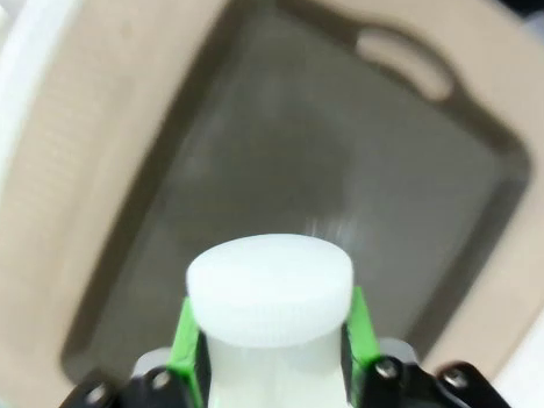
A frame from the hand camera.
Question: The spot at pixel (229, 351) is how far from the camera?
Answer: 12.1 centimeters

Question: What's the camera's distance to the spot at pixel (109, 23)?
Answer: 31.9 centimeters

Question: How far off is the flask seen at (269, 288) from whoever took this picture?
Answer: 12.1 centimeters

Question: The spot at pixel (9, 209) — depth?
Answer: 34.5 centimeters

Question: how far away is the tray seen at (362, 167) from the camera in this shot
Answer: 33.9 centimeters

